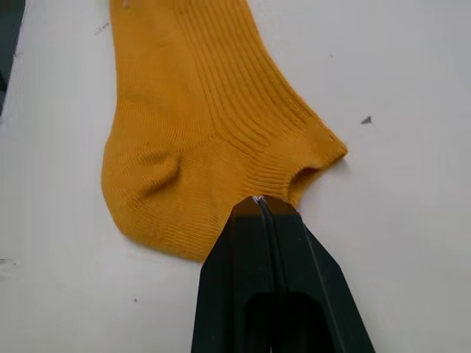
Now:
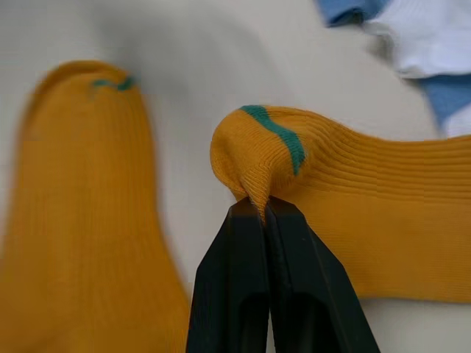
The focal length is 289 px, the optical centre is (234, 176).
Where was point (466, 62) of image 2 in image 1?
out of view
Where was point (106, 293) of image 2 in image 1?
[239, 111]
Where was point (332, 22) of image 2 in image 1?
out of view
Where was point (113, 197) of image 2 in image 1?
[224, 45]
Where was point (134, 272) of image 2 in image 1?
[260, 98]
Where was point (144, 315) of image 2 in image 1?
[279, 129]
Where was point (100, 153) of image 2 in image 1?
[200, 12]
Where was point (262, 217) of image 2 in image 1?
on the gripper
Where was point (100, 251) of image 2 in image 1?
[223, 81]
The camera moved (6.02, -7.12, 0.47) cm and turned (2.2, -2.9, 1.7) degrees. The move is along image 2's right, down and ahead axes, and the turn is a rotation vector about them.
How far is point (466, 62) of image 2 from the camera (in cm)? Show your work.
Same point in image 1: out of view, so can't triangulate
Estimated depth ~ 18.9 cm
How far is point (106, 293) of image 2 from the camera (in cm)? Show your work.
Same point in image 1: (239, 111)
Lens distortion: small
With the camera's turn undone = (239, 111) rotated by (-2.2, 2.9, -1.7) degrees = (252, 122)
Parallax in y = 122 - 293 = -171 px
Pixels from centre = 122 - 176 = -54 px
Depth = (focal length * move down - pixels from centre * move ahead) / parallax = (289 * (-7.12) - (-54) * 0.47) / (-171) = (-2057.68 - (-25.38)) / (-171) = -2032.3 / (-171) = 11.9 cm
